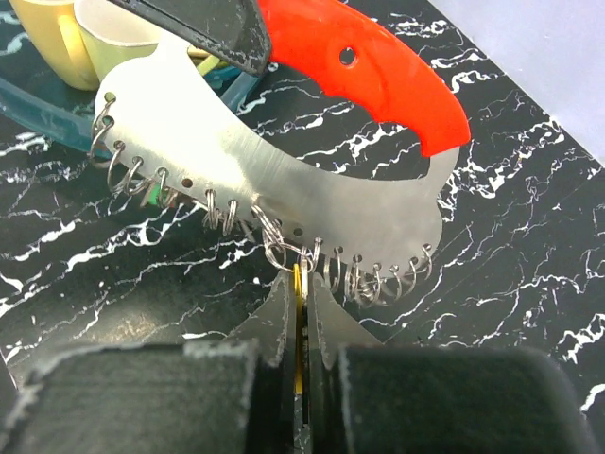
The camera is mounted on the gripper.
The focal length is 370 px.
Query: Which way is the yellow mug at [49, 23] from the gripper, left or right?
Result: left
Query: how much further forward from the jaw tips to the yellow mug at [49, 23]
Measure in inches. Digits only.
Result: 10.1
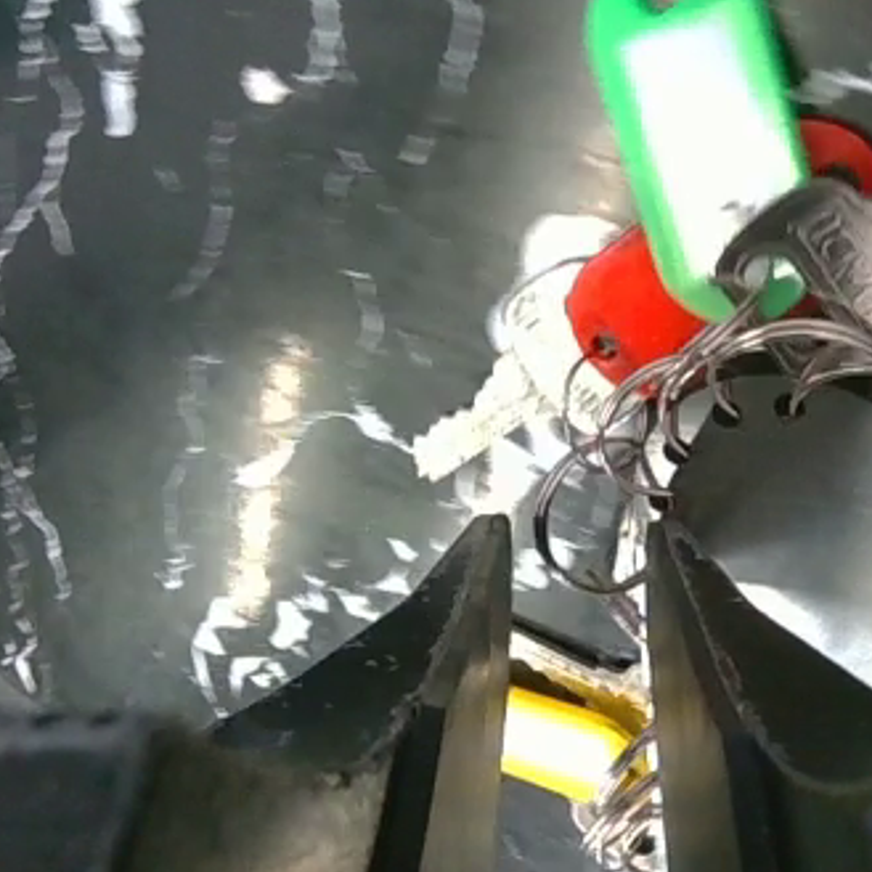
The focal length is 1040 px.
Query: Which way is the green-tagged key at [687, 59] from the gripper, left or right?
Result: right
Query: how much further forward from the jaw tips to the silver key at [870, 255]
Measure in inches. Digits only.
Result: 0.4
